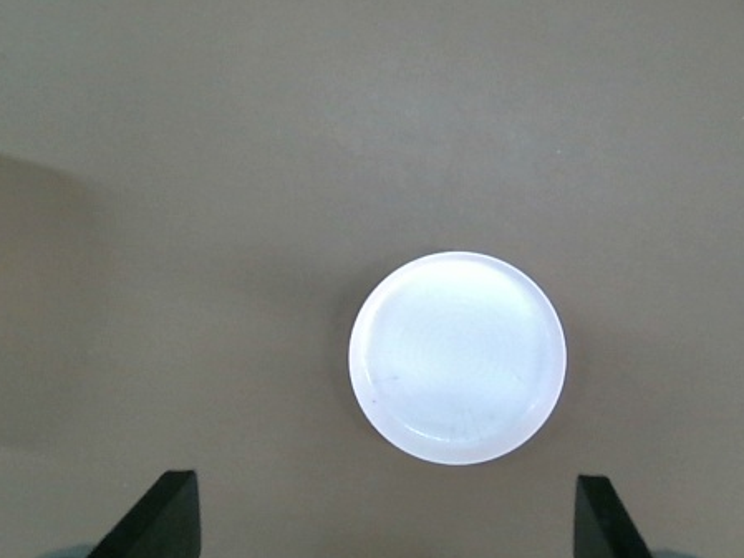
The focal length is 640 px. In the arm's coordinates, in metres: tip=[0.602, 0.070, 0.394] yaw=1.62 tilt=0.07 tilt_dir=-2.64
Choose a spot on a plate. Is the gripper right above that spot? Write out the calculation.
Plate: at (458, 346)
Where the gripper would land: (431, 301)
Offset right in the picture ≈ 0.022 m
Offset up in the picture ≈ -0.039 m
Picture right, in the arm's axes = (cos(yaw), sin(yaw)) = (cos(1.62), sin(1.62)) = (-0.049, 0.999)
Picture up, in the arm's axes = (-sin(yaw), cos(yaw)) = (-0.999, -0.049)
Move = offset right × picture right + offset up × picture up = 0.022 × (-0.049, 0.999) + (-0.039) × (-0.999, -0.049) = (0.038, 0.024) m
Goal = tip + move = (0.602, 0.070) + (0.038, 0.024) = (0.640, 0.094) m
Distance to move = √(0.038² + 0.024²) = 0.045 m
Lined up (within 0.02 m)? 0.045 ≥ 0.02, so no
